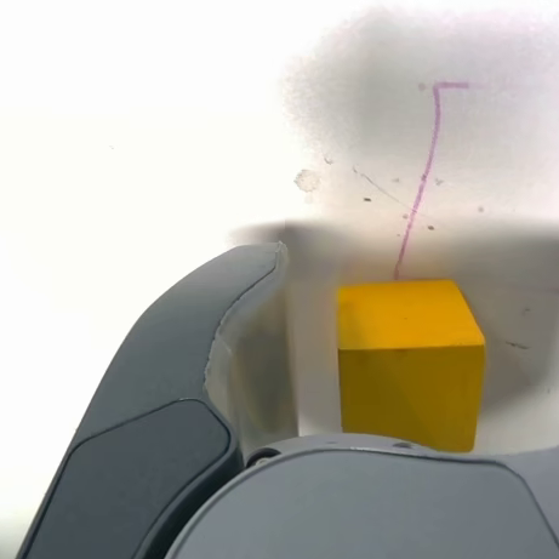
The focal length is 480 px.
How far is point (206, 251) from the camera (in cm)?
16.4
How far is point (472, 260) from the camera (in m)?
0.158
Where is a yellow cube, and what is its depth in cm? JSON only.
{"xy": [408, 376], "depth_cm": 13.0}
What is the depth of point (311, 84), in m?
0.137
